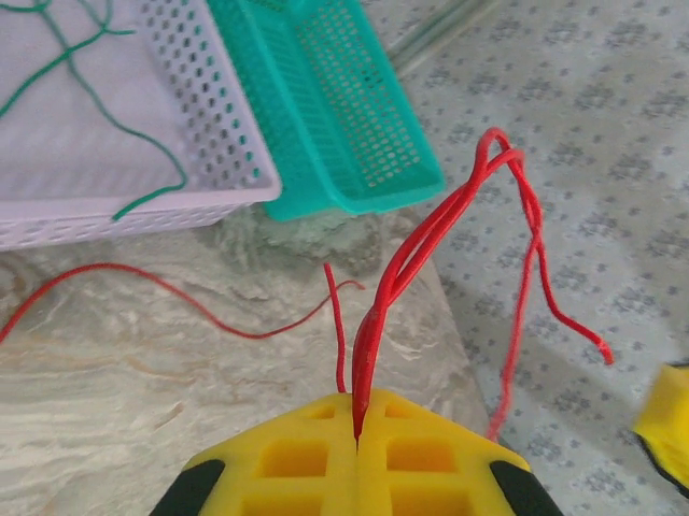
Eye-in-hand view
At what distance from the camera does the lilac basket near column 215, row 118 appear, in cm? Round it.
35 cm
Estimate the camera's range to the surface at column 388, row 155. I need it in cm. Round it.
56 cm
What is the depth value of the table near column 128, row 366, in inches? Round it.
11 in
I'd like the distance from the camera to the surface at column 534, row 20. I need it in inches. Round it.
26 in
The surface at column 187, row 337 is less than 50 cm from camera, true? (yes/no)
yes
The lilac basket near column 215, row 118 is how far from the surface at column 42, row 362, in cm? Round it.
22 cm
